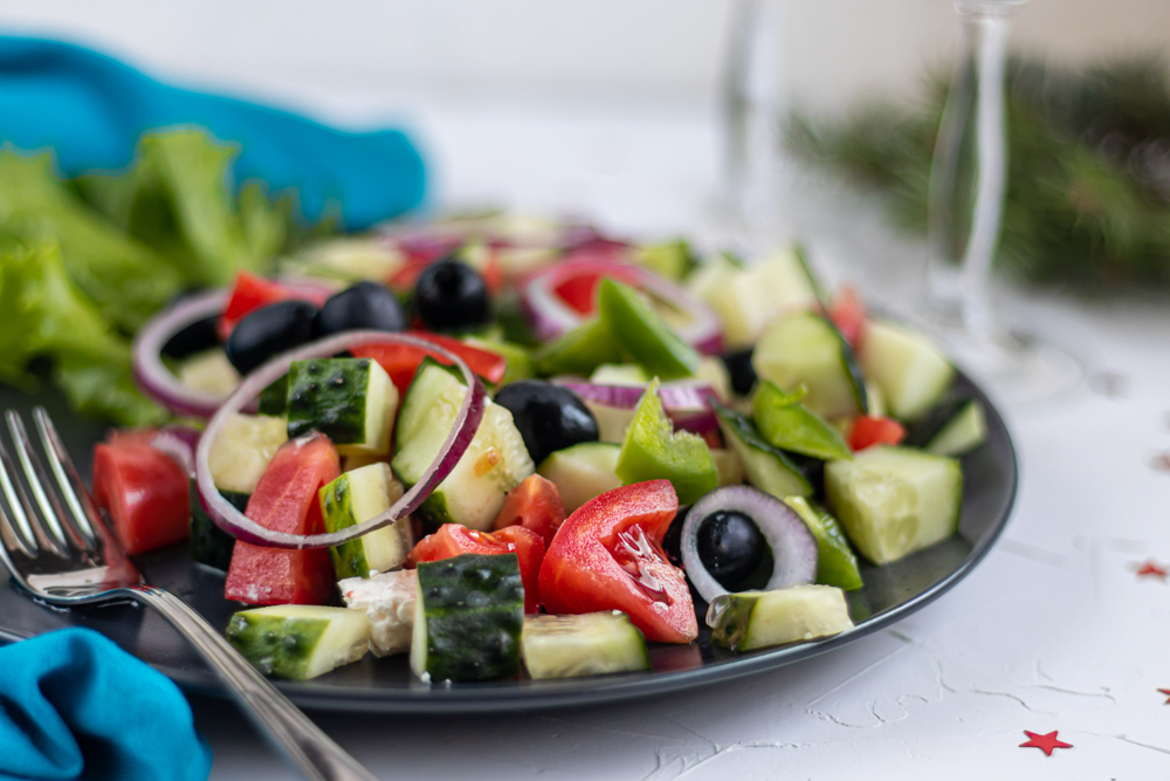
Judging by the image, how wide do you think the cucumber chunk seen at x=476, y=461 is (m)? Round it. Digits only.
0.03
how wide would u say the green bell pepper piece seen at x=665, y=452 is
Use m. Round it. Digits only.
0.02
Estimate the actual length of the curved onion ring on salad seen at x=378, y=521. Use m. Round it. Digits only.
0.06
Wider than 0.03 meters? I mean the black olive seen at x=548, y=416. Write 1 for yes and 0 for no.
0
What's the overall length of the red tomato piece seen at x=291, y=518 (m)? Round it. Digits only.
0.04
